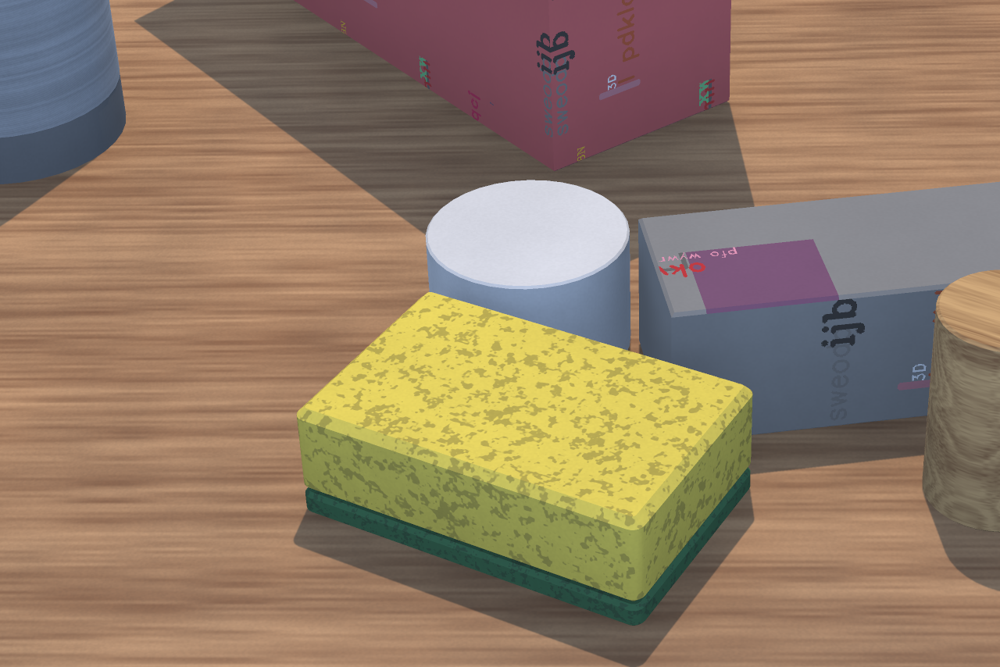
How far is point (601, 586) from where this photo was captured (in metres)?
0.489

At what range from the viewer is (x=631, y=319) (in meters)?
0.588

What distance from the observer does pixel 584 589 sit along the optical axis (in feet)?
1.619

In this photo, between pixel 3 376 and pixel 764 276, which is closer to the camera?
pixel 764 276

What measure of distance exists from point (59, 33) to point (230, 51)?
3.45 inches

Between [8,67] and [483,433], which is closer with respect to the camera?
[483,433]

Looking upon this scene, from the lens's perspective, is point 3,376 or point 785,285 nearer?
point 785,285

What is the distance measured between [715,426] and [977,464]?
0.190ft

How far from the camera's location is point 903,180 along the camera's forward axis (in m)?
0.638

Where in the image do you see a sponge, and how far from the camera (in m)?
(529, 454), 0.495 m

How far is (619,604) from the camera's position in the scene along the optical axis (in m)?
0.490

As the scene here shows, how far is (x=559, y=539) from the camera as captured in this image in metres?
0.488

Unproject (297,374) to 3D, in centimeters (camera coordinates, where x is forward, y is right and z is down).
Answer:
(57.4, -5.0, 1.0)

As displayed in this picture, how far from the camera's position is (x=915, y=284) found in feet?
1.734

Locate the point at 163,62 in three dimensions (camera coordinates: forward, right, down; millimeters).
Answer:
(714, -104, -84)

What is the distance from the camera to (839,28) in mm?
715

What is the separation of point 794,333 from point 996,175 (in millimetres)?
136

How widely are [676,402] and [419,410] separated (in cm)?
5.7
